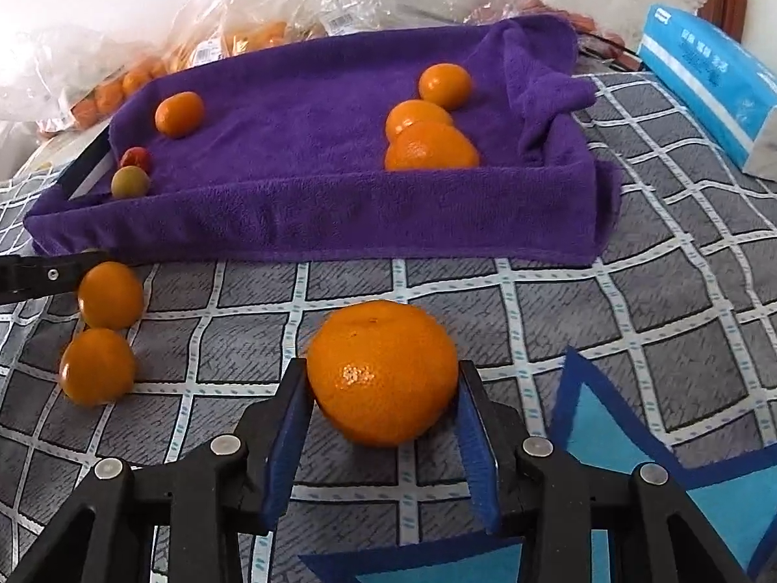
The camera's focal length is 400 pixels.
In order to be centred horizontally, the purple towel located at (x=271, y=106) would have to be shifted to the right.
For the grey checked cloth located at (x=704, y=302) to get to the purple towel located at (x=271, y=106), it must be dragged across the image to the left.
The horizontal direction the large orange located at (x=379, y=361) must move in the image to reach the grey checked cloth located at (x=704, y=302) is right.
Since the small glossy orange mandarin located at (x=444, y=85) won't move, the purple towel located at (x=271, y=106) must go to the right in the image to meet it.
